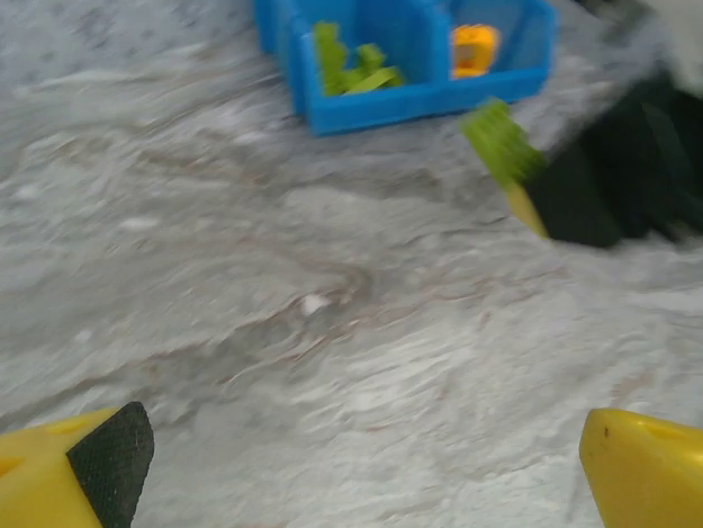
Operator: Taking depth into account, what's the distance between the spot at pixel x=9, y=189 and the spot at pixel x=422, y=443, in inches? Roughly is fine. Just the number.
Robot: 17
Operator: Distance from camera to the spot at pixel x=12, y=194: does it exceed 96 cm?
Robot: No
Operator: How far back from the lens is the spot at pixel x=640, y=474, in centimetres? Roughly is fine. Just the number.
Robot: 7
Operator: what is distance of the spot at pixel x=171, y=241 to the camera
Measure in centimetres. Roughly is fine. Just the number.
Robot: 40
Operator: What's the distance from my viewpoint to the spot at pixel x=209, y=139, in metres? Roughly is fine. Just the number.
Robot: 0.48
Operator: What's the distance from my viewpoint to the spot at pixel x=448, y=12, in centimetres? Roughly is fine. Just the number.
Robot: 66
